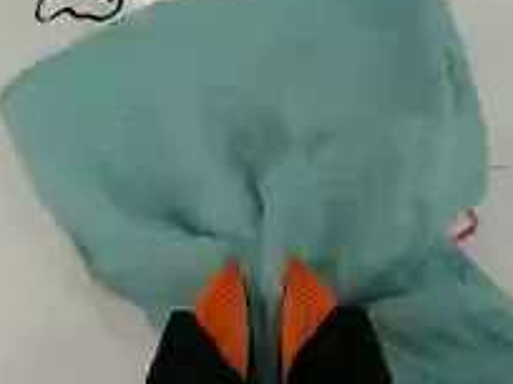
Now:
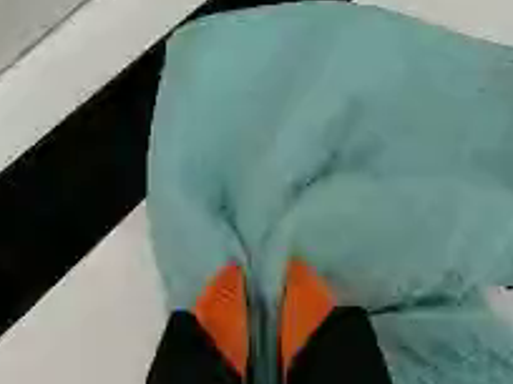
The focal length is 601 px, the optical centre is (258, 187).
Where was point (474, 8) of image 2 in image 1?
out of view
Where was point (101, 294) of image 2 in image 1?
out of view
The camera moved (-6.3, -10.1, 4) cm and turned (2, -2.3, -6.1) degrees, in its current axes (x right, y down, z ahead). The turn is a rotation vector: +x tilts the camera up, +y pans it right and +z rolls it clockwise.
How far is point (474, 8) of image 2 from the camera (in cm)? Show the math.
In image 1: out of view, so can't triangulate
Depth ≈ 27.5 cm
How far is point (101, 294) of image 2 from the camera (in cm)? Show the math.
In image 1: out of view, so can't triangulate
Depth ≈ 22.4 cm
